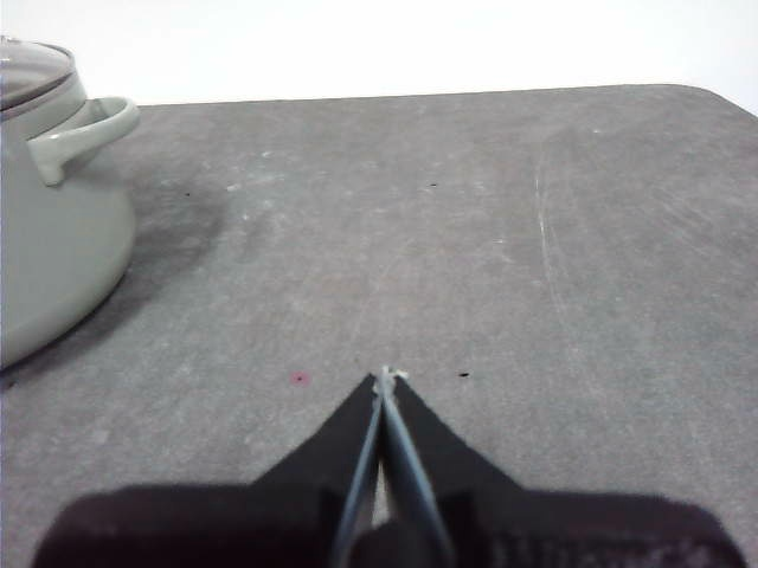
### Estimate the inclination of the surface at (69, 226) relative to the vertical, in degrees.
~0°

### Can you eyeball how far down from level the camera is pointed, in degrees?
~35°

